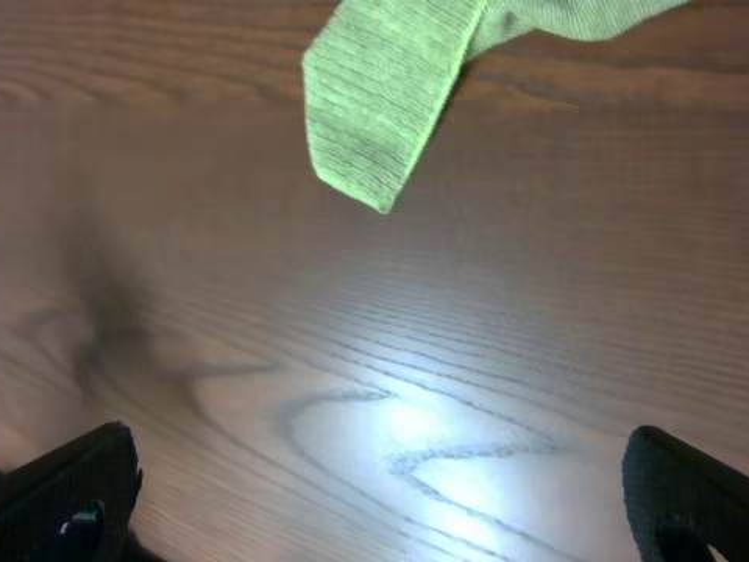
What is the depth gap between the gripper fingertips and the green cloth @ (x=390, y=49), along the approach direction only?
235 mm
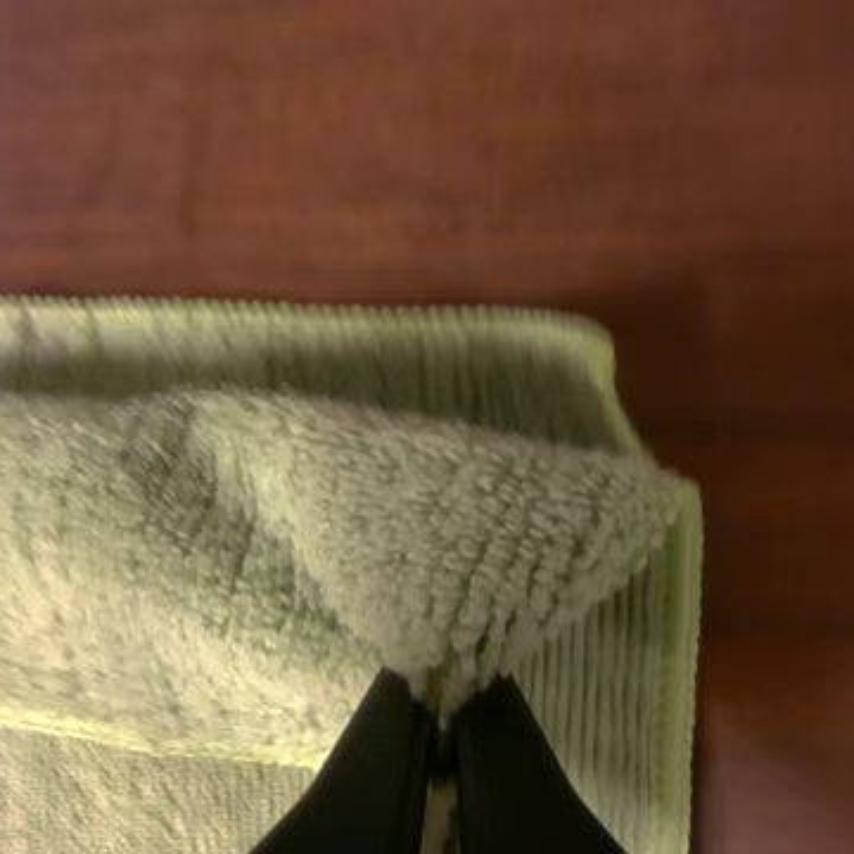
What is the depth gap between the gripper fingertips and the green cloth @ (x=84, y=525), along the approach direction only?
38 mm
